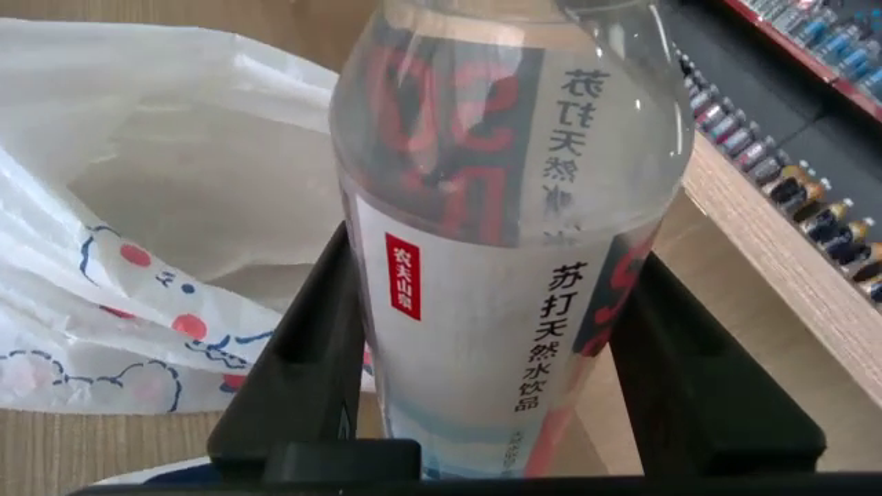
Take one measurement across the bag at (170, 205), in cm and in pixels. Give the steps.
Real size ≈ 22.3 cm
Opposite edges: (170, 26), (170, 411)
Size in pixels = 411 - 26 = 385 px
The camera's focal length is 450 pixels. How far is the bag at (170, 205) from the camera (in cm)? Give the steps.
Distance from the camera = focal length · real size / size in pixels = 450 · 22.3 / 385 = 26.1 cm
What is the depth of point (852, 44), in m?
1.044
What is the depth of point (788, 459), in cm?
6.4
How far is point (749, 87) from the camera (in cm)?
122.1
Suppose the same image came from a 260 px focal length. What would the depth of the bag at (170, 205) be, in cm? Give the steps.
Distance from the camera = focal length · real size / size in pixels = 260 · 22.3 / 385 = 15.1 cm
